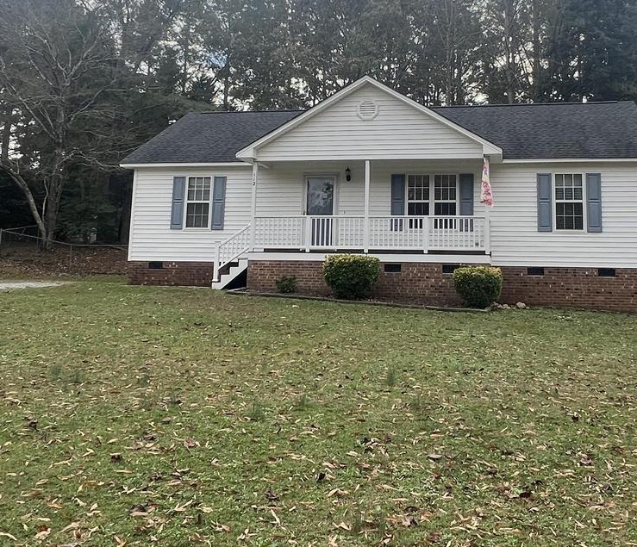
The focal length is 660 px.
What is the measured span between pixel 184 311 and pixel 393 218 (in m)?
6.47

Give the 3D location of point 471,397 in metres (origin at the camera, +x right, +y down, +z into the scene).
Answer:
(1.51, 1.18, 7.15)

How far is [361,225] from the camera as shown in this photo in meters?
17.2

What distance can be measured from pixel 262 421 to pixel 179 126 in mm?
17059

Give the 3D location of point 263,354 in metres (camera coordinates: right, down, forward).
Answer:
(-0.78, 1.01, 9.12)

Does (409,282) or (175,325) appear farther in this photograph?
(409,282)

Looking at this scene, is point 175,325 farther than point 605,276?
No

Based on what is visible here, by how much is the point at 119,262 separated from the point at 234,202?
8536 mm

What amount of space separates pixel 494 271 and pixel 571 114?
20.1ft

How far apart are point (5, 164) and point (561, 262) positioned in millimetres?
21193

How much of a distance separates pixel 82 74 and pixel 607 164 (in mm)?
20397

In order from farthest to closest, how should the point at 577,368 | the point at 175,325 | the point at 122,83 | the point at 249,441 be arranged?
the point at 122,83, the point at 175,325, the point at 577,368, the point at 249,441

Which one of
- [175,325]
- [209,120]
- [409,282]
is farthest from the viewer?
[209,120]

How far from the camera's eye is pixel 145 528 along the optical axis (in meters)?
3.96

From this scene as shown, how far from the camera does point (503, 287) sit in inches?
663

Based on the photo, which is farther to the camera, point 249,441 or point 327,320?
point 327,320

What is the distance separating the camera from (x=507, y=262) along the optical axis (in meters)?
17.2

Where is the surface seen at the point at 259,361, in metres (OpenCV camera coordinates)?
(-0.79, 1.04, 8.62)

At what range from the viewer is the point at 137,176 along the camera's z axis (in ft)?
64.7

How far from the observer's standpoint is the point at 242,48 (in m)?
30.9

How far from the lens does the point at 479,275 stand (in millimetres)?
15396

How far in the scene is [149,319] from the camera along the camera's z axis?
11725mm

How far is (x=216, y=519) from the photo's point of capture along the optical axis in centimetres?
414
